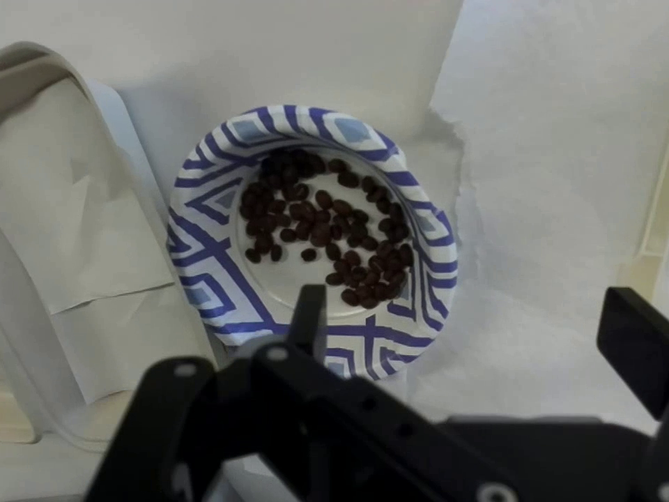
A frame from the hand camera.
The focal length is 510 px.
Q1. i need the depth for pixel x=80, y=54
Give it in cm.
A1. 29 centimetres

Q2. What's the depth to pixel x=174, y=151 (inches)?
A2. 12 inches

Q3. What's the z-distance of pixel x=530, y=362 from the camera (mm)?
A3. 275 millimetres

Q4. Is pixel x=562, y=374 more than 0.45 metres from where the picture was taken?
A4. no

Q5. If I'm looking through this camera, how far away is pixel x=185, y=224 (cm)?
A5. 27 centimetres

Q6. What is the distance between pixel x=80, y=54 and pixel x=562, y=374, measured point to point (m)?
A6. 0.31 metres

